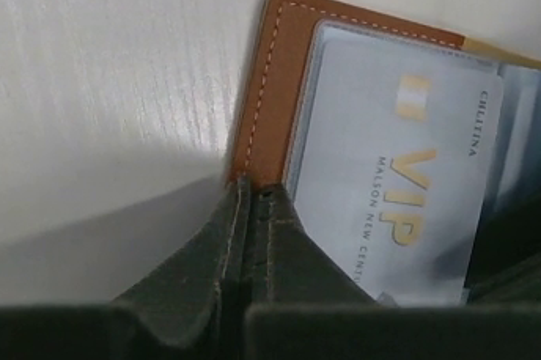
Camera view: the whitish credit card left or right of the gripper? Use a full sentence. With the gripper as reference, the whitish credit card sits to the right.
how far is the whitish credit card in front of gripper along the direction its pointing
Use a full sentence. In the gripper's forward direction, the gap from the tips to the whitish credit card measures 2.1 centimeters.
